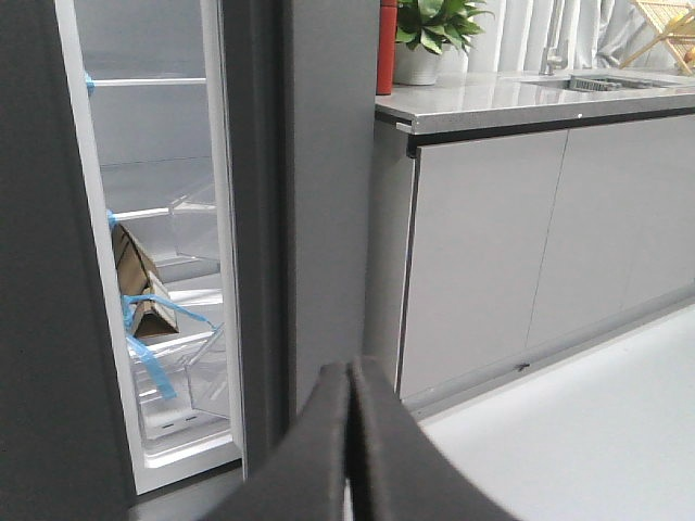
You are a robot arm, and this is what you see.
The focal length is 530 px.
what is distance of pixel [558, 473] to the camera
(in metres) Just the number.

1.283

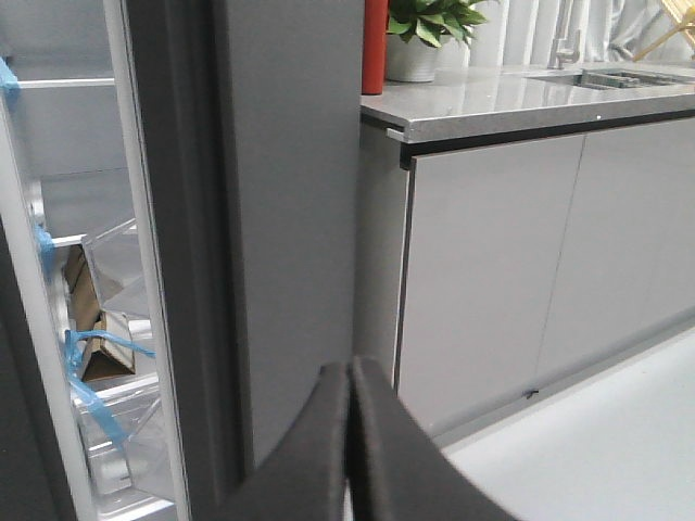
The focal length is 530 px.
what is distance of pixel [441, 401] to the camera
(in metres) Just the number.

1.219

